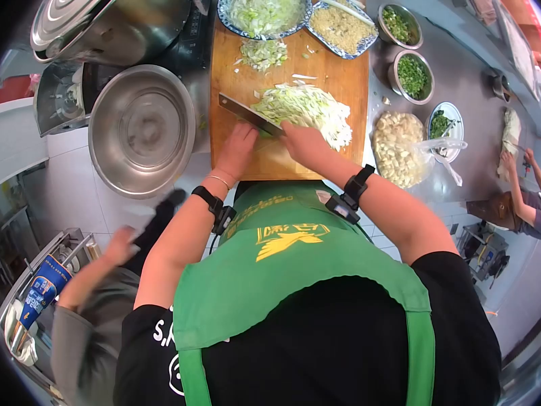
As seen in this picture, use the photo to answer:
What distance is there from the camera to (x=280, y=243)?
0.222 meters

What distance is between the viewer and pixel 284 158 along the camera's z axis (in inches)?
21.84

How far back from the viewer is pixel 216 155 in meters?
0.516

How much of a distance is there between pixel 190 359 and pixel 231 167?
39.6cm

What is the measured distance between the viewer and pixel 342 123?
20.14 inches

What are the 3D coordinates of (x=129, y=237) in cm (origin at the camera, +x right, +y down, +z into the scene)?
(-51.9, 12.5, 62.7)

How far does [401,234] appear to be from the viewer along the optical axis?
29.0 centimetres

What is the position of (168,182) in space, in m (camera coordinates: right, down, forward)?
(-0.260, -0.051, 0.484)

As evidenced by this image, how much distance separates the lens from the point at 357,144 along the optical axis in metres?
0.544

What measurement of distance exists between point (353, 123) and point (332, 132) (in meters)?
0.074

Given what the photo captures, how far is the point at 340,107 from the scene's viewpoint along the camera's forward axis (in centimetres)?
49.4

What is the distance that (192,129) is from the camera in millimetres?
432

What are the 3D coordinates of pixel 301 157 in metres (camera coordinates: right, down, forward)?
(0.063, -0.092, 0.411)

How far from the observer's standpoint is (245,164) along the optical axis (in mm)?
465

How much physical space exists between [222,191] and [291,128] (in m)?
0.196
